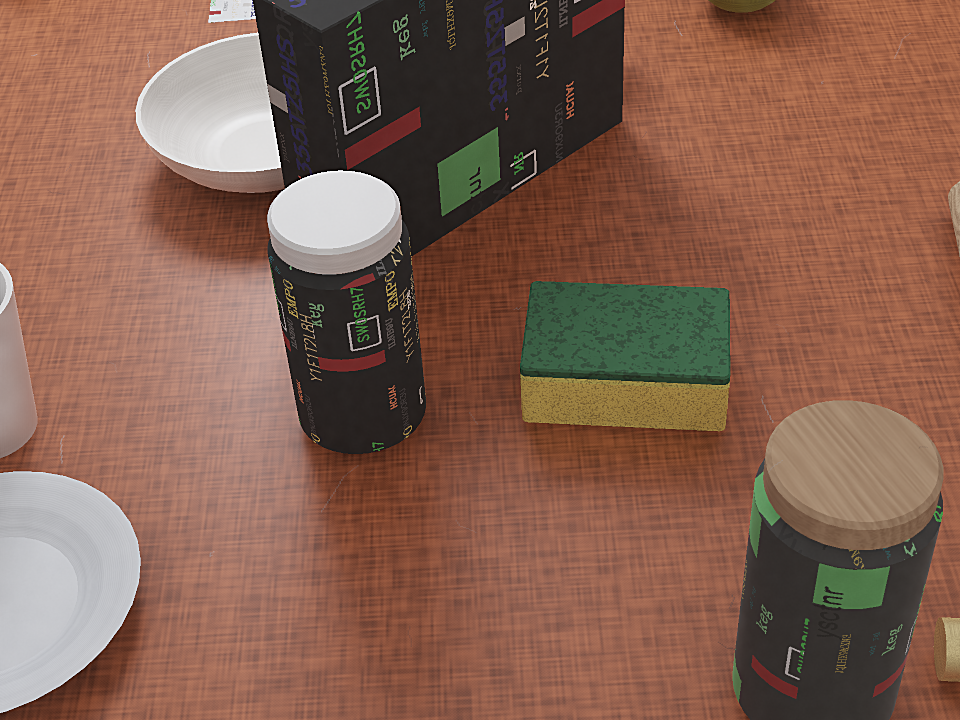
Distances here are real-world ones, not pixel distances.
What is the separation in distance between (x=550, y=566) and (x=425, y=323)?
0.180m

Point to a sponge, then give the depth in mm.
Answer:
[626, 355], 747 mm

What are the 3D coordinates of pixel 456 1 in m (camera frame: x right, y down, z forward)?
(-0.012, -0.185, 0.791)

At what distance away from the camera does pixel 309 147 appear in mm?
802

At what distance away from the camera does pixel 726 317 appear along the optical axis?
2.504ft

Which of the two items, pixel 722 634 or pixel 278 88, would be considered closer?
pixel 722 634

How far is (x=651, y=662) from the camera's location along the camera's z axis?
665mm

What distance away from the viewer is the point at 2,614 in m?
0.696

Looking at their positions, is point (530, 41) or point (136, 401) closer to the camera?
point (136, 401)

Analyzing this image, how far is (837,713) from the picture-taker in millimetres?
603

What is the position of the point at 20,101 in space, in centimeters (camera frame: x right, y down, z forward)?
(-30.1, -16.9, 100.2)

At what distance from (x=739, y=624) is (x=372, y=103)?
330 millimetres

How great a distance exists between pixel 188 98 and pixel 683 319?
37.4 cm

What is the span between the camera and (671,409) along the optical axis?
75.2 cm

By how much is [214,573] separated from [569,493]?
0.565 ft

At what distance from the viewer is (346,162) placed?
791mm

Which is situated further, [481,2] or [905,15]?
[905,15]

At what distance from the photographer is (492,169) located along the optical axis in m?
0.882
